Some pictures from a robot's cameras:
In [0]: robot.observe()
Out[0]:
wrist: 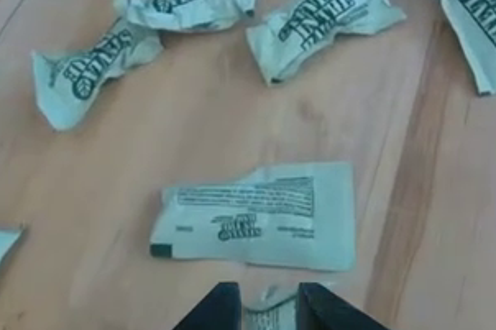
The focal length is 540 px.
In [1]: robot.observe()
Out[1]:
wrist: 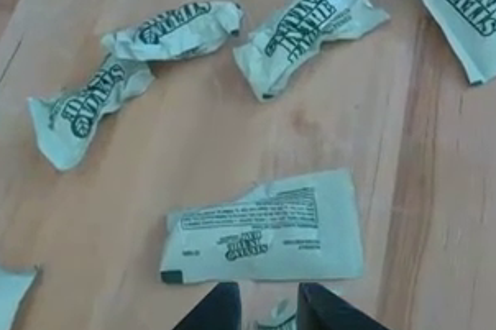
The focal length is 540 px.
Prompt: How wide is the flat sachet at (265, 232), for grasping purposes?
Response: 3.0cm

